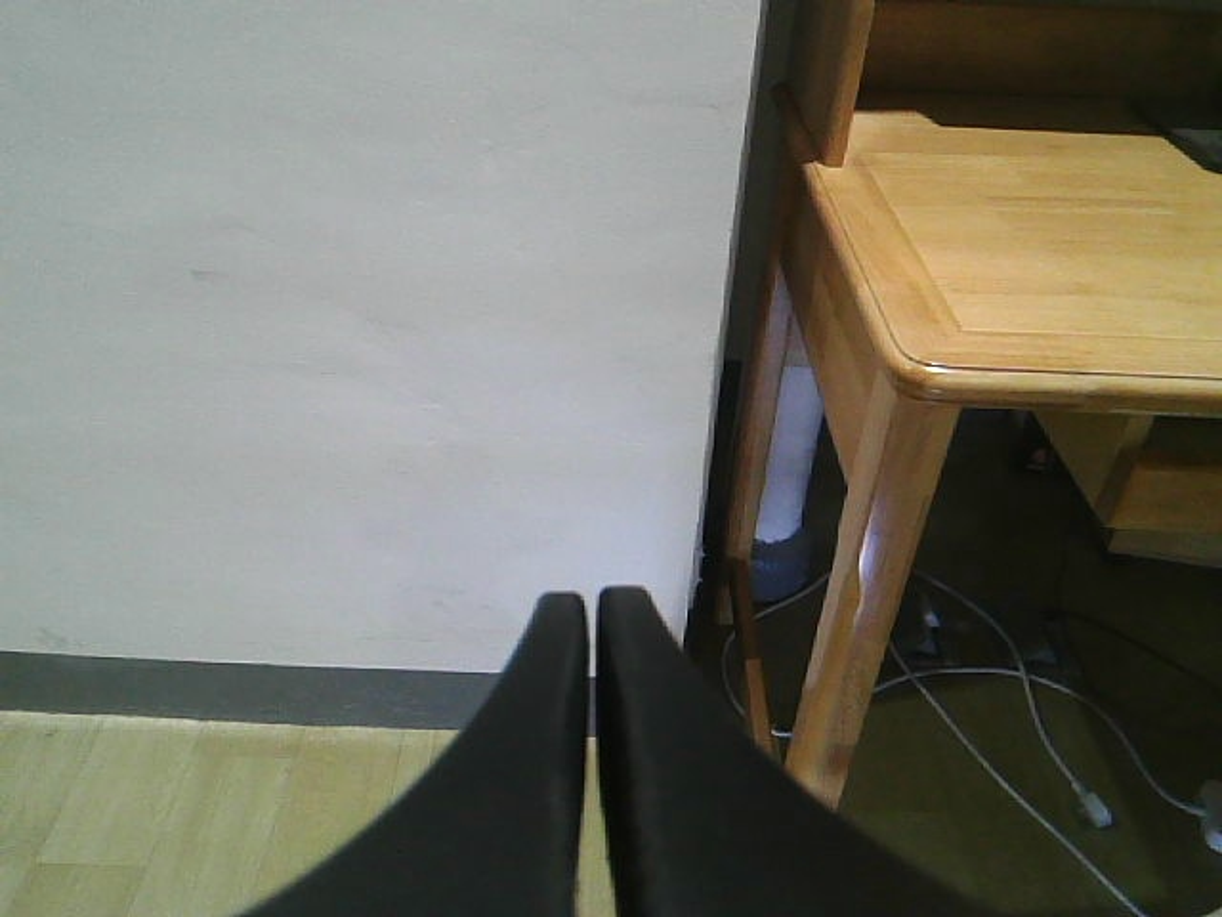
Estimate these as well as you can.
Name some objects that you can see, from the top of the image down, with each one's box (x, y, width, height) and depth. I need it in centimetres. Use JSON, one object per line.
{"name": "wooden desk", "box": [729, 80, 493, 726], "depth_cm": 62.8}
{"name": "white pipe", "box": [754, 365, 69, 178], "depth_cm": 125.0}
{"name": "black object", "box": [750, 525, 65, 79], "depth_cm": 135.8}
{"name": "white cable", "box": [915, 571, 196, 256], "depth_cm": 112.3}

